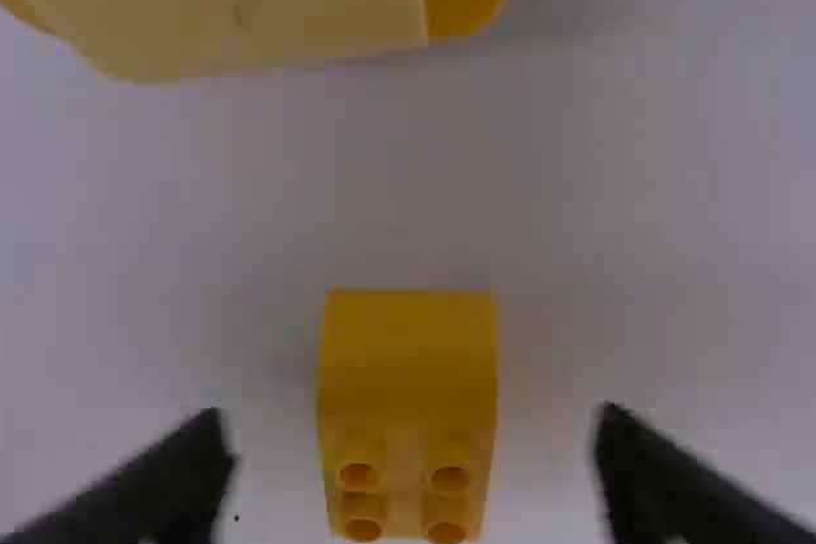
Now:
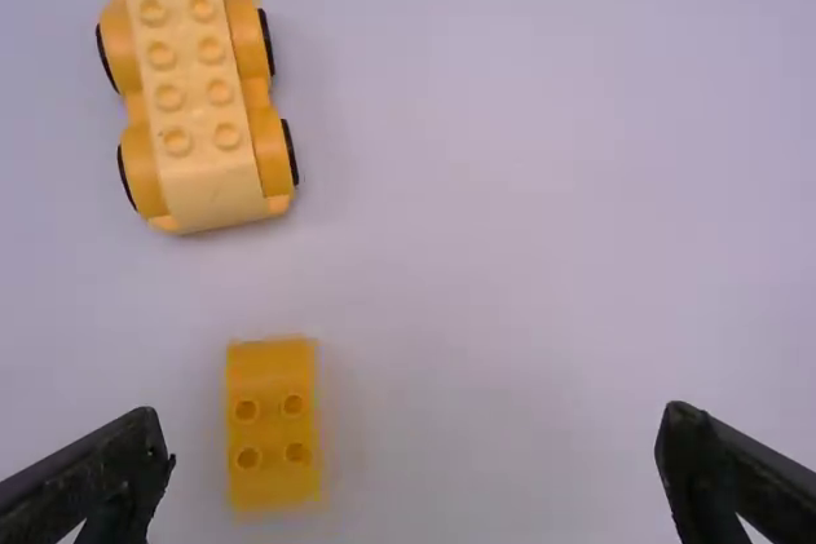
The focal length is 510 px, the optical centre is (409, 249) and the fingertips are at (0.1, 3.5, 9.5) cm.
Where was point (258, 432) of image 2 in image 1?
[380, 502]
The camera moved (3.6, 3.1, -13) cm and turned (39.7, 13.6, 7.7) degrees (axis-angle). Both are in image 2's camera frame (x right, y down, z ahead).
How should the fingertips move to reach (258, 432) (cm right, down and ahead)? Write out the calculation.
Same point in image 1: (380, 502)
Lens distortion: small
Without the rotation = (380, 502) rotated by (-39.7, -13.6, -7.7) degrees = (256, 1484)
Shift in y = 1484 - 432 = 1052 px
Pixels from centre = 1484 - 249 = 1235 px
Depth = (focal length * move down - pixels from centre * move ahead) / shift = (510 * 3.1 - 1235 * (-13)) / 1052 = (1581 - (-16055)) / 1052 = 17636 / 1052 = 16.8 cm
Right of the camera = (x - centre x) * depth / focal length = (258 - 409) * 16.8 / 510 = -5.0 cm
Down from the camera = (y - centre y) * depth / focal length = (432 - 249) * 16.8 / 510 = 6.0 cm
From the fingertips = (right, down, depth) - fingertips = (-5.0, 6.0, 16.8) - (0.1, 3.5, 9.5) = (-5.1, 2.5, 7.3) cm
Would closing now pinch that exact spot? no
